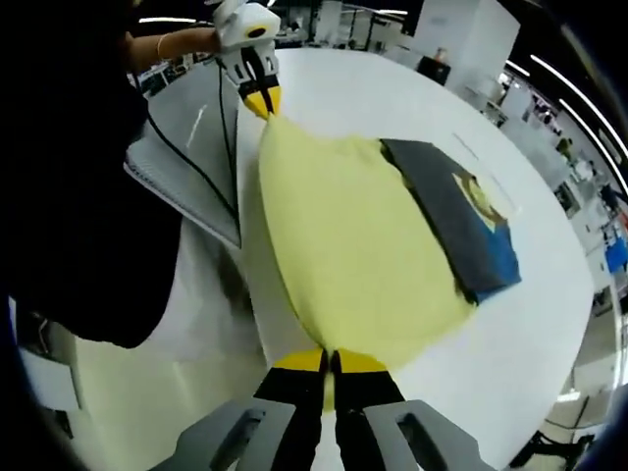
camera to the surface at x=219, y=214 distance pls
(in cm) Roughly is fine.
approximately 22 cm
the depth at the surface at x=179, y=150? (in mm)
approximately 173 mm
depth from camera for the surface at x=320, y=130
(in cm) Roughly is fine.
approximately 35 cm
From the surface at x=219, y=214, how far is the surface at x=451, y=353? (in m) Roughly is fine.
approximately 0.32 m
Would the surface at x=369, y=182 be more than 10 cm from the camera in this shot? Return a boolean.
true
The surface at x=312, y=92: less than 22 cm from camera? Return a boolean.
false
